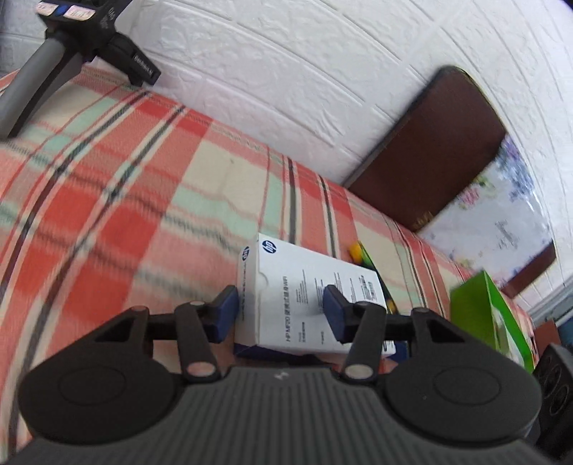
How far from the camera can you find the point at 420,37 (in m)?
0.22

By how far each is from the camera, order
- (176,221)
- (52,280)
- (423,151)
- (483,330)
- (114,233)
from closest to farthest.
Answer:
(52,280) < (114,233) < (176,221) < (483,330) < (423,151)

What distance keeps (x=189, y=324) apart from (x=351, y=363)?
0.175 ft

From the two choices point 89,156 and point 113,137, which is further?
point 113,137

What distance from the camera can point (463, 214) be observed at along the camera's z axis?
388 mm

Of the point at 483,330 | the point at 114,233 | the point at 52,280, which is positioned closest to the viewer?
the point at 52,280

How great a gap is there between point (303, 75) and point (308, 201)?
15.1 centimetres

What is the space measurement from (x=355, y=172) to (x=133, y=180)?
11.46 inches

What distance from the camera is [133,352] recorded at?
0.06 metres

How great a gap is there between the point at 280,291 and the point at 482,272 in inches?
13.59

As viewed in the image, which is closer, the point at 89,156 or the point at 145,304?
the point at 145,304

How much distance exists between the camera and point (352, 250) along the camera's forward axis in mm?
259

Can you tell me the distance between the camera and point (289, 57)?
260mm

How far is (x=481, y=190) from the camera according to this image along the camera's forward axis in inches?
13.71

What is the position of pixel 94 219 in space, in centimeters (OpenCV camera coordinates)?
(-11.2, -0.7, 13.5)

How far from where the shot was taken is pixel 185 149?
0.22m

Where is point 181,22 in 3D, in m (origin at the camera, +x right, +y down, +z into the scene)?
(-0.112, -0.239, 0.221)

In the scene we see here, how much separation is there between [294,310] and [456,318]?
0.30m

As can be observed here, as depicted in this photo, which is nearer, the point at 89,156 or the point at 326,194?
the point at 89,156

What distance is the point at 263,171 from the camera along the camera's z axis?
10.70 inches

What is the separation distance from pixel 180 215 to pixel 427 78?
0.33m

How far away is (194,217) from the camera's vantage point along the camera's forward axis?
0.18 m

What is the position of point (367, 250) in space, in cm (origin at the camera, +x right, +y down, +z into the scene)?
(10.0, 2.2, 28.8)
